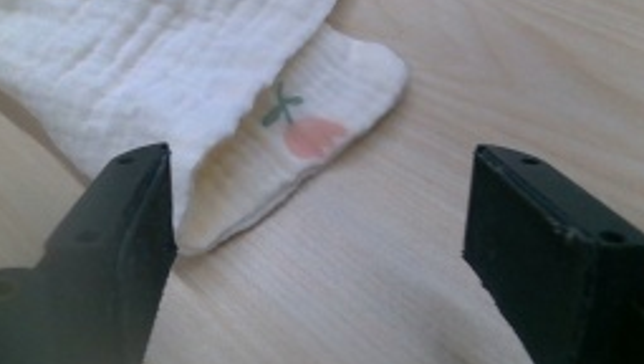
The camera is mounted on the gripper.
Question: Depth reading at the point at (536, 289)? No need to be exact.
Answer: I'd say 3 in.

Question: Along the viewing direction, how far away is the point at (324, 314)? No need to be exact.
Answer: Somewhere near 6 in.

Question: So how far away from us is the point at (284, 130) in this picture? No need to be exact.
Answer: Around 7 in.

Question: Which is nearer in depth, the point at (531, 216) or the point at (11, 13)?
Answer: It looks like the point at (531, 216) is nearer.

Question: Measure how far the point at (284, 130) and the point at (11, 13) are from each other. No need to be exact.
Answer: Close to 5 in.

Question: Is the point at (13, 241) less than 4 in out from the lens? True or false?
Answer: False.

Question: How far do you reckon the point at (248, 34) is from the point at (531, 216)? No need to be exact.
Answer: Around 5 in.

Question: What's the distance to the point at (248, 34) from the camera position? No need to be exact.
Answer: The point at (248, 34) sits about 7 in away.

